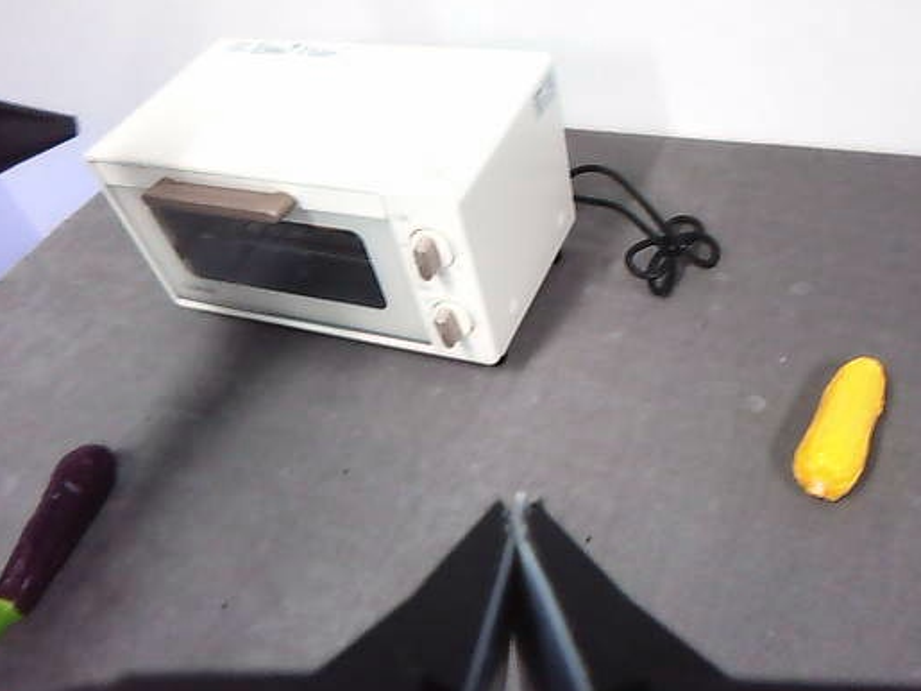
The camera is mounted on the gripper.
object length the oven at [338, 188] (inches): 17
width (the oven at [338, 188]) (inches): 11
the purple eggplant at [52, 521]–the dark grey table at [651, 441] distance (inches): 19
